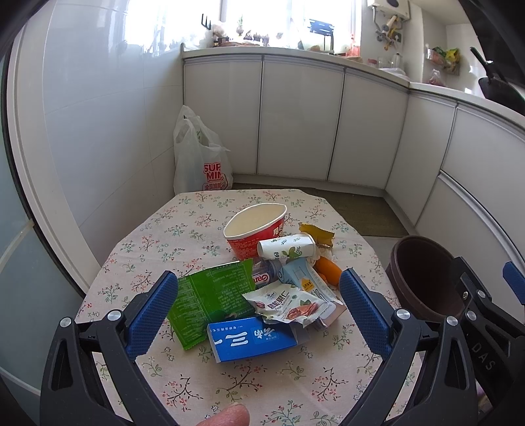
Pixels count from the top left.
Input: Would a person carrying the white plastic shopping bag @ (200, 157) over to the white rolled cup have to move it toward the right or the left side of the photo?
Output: right
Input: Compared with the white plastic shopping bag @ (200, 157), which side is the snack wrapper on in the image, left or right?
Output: right
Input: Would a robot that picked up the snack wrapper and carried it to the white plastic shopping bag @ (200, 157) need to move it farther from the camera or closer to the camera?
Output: farther
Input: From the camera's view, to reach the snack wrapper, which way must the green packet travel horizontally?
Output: right
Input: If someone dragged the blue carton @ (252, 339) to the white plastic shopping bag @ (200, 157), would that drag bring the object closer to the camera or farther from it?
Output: farther
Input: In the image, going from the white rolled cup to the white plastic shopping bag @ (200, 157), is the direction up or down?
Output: up
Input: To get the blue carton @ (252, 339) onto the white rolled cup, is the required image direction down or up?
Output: up
